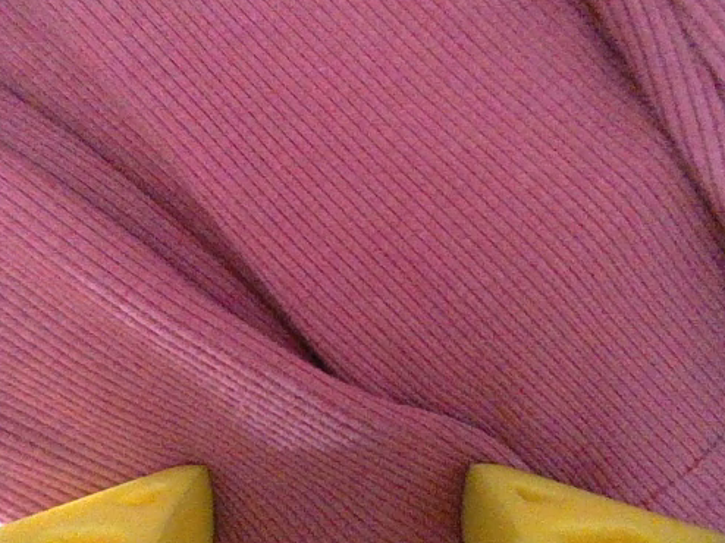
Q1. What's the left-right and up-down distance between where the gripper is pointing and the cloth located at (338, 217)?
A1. 0.0 centimetres left / 4.3 centimetres up

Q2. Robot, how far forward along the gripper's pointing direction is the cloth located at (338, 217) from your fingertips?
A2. 1.3 centimetres

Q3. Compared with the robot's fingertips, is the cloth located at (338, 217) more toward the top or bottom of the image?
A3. top

